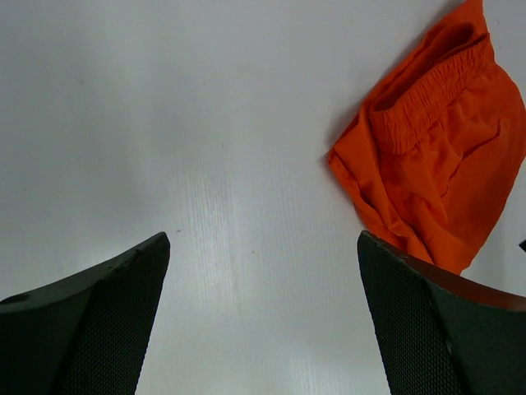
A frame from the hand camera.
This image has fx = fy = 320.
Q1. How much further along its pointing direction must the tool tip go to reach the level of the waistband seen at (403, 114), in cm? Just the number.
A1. 17.7

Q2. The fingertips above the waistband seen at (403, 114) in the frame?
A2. no

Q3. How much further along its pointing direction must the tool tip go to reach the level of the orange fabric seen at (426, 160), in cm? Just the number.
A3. 16.1

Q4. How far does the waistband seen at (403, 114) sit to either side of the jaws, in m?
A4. right: 0.136

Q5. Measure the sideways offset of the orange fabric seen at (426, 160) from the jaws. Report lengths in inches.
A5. right: 6.8

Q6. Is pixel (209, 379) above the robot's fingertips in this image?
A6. no

